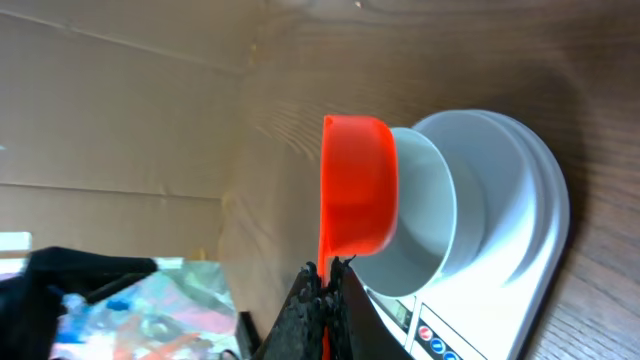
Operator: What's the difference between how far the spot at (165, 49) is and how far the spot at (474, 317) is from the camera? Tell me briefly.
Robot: About 59.7 cm further away.
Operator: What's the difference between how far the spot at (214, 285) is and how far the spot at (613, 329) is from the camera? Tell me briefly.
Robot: About 85.8 cm further away.
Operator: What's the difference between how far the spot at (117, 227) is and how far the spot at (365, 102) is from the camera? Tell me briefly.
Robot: About 49.9 cm further away.
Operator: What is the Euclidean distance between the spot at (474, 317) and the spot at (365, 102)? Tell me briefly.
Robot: About 27.3 cm, straight-line.
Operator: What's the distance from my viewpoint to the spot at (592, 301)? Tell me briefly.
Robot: About 18.9 cm from the camera.
